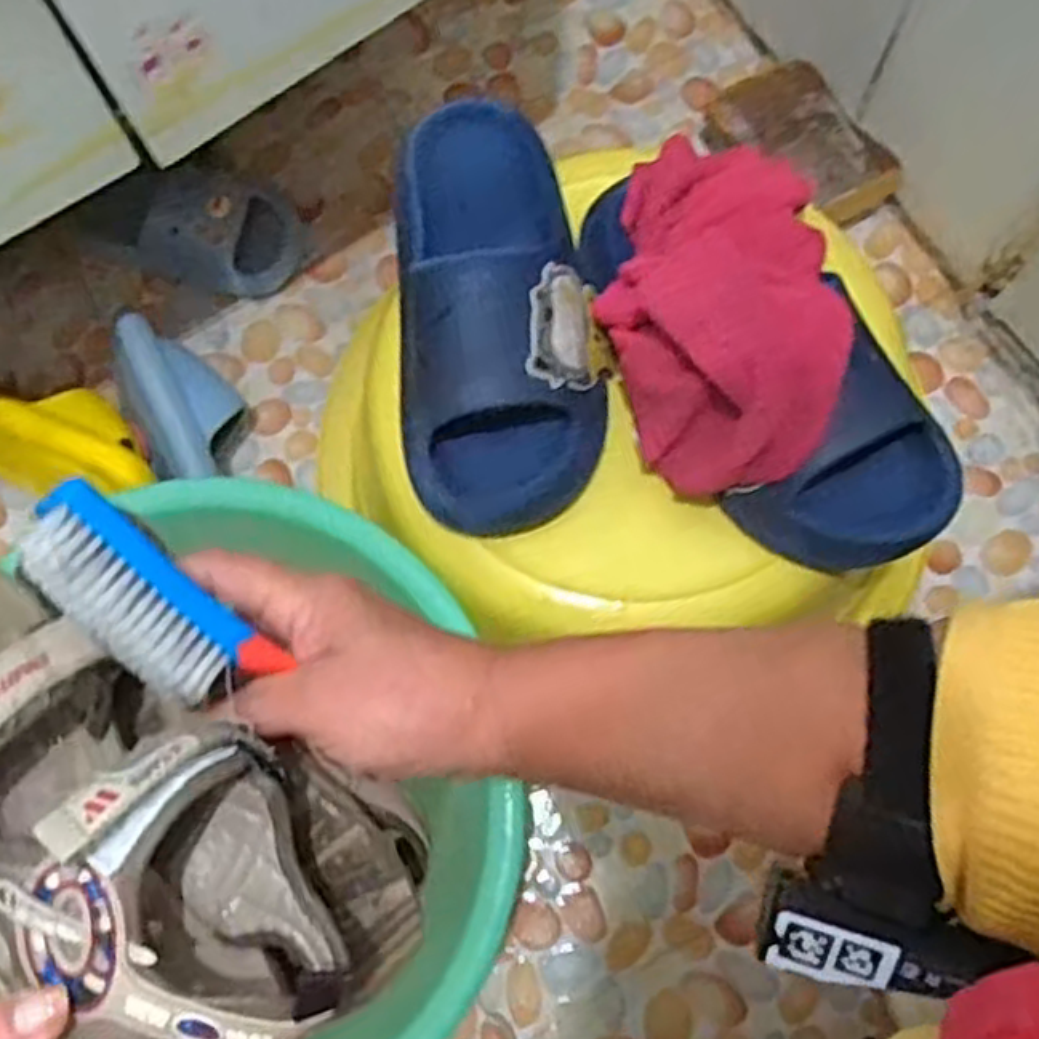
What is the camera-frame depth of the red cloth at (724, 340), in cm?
56.0
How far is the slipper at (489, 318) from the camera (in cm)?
59.6
